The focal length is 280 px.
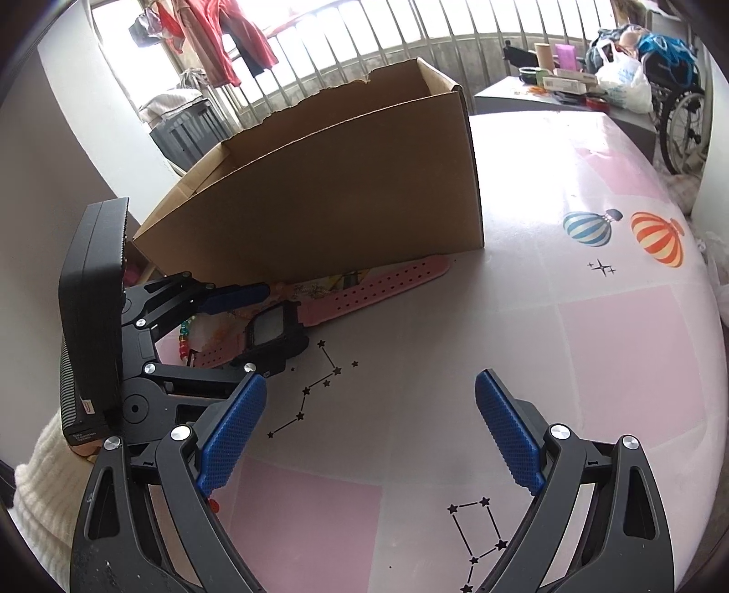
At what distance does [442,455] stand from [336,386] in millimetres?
77

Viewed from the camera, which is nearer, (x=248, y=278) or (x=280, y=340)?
(x=280, y=340)

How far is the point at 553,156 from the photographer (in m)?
0.221

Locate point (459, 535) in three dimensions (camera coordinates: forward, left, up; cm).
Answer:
(9.2, -4.2, -10.9)

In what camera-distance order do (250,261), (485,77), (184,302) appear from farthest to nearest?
1. (485,77)
2. (250,261)
3. (184,302)

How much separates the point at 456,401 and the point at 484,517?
0.064 metres

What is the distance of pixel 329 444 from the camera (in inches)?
5.74

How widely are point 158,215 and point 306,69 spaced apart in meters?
1.981

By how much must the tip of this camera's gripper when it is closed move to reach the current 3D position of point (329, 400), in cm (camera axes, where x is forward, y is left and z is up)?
(3.3, 2.6, -2.3)

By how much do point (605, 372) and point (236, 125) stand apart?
252.2 centimetres

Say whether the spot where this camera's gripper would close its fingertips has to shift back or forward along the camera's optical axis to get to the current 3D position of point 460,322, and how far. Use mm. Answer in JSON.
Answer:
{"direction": "forward", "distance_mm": 32}

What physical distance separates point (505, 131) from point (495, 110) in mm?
484

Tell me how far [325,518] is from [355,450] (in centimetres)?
4.6

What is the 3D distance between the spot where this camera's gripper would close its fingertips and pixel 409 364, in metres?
0.036

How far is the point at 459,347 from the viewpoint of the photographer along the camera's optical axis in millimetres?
152

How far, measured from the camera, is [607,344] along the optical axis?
11.6cm

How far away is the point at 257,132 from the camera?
303 millimetres

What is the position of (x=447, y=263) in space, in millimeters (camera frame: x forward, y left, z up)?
(189, -55, 28)

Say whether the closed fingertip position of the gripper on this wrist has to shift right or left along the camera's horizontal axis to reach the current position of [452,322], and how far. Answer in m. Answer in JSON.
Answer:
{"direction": "right", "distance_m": 0.049}

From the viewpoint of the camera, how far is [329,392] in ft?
0.543

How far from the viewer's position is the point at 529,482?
0.194 ft

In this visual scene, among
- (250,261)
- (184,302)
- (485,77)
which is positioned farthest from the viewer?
(485,77)

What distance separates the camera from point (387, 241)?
0.189 m

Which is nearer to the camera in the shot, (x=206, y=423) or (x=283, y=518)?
(x=206, y=423)

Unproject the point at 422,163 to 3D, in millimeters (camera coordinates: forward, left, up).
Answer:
(138, -29, 77)

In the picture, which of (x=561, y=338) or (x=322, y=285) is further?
(x=322, y=285)

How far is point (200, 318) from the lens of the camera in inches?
9.94
